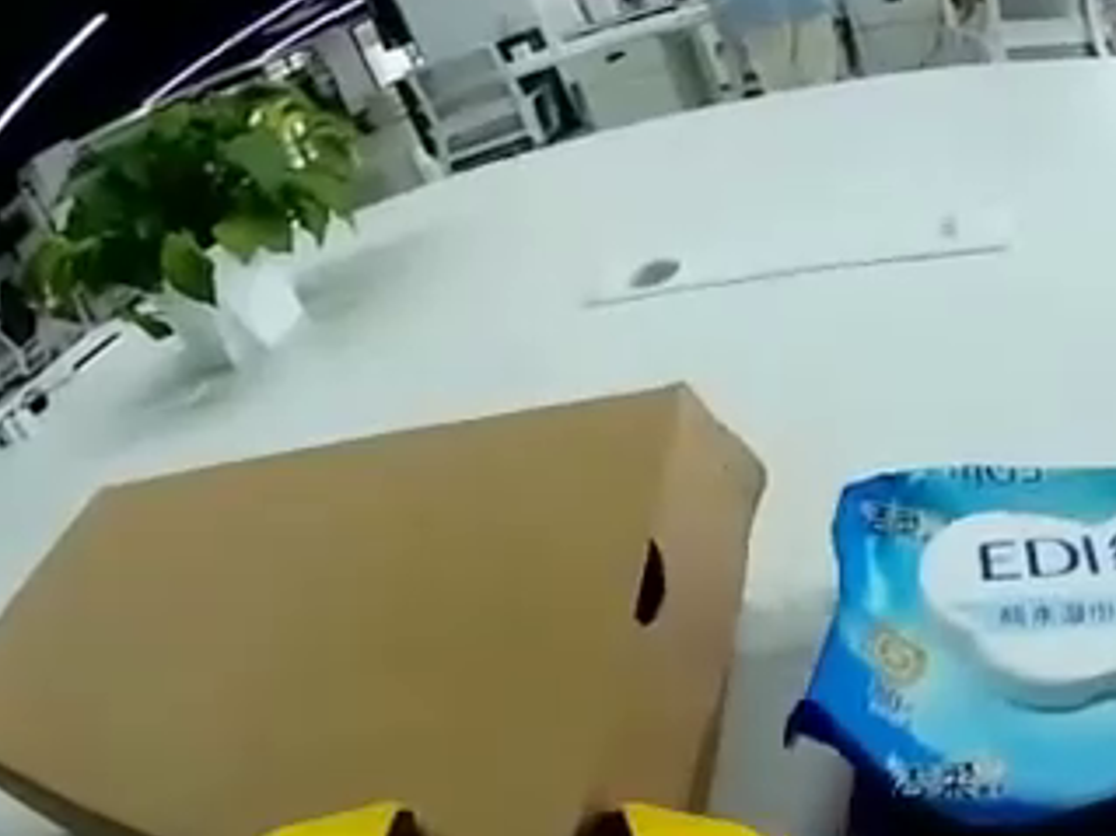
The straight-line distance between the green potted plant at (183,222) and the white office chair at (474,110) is 282.0 centimetres.
